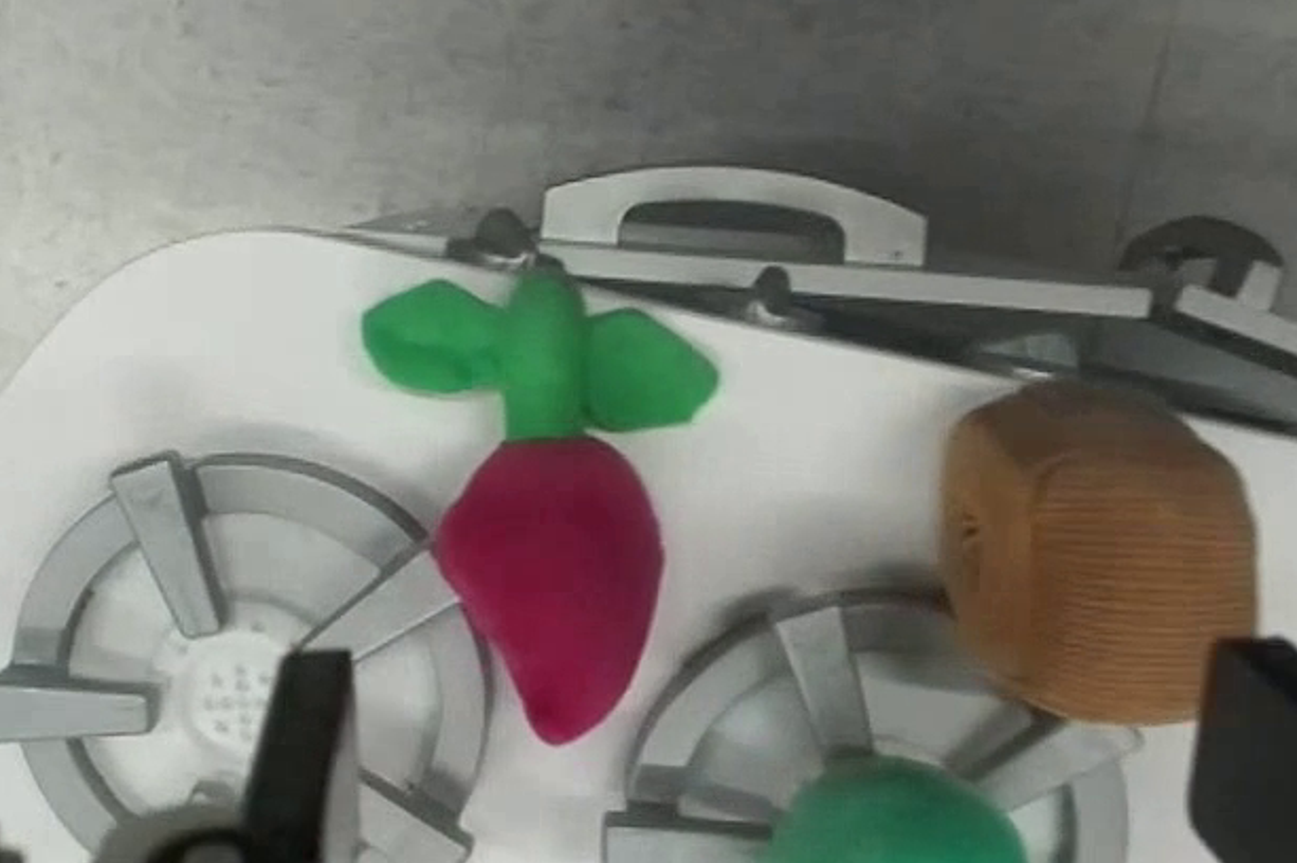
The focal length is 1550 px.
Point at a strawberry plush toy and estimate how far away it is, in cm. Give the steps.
Pixel: (555, 572)
Edges: (515, 284), (638, 660)
Apparent span = √((638 - 515)² + (660 - 284)²) = 396 px
Physical span ≈ 9.9 cm
Depth = focal length · physical span / apparent span = 1550 · 9.9 / 396 = 38.8 cm
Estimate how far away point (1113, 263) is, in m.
0.811
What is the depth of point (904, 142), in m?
0.810
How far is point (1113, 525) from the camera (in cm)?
33.2
